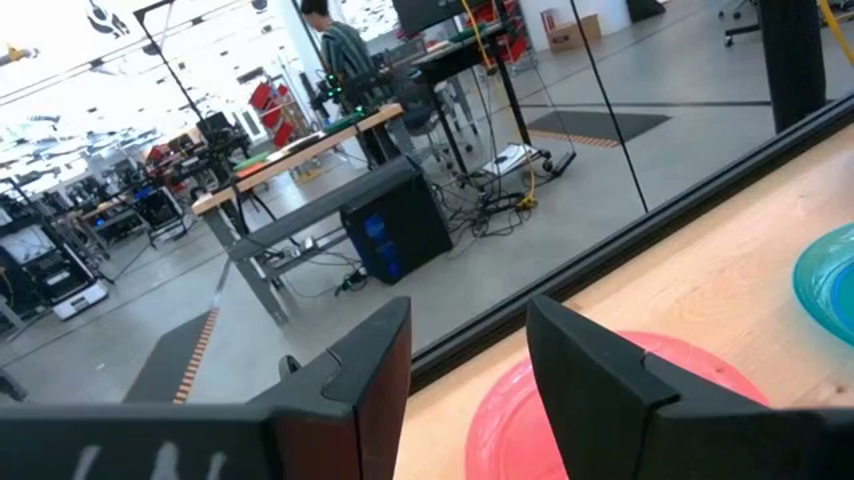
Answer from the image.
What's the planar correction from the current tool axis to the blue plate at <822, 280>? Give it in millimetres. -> Move the gripper 224 mm right and 52 mm down.
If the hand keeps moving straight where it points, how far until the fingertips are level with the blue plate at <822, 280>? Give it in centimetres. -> 13.7 cm more.
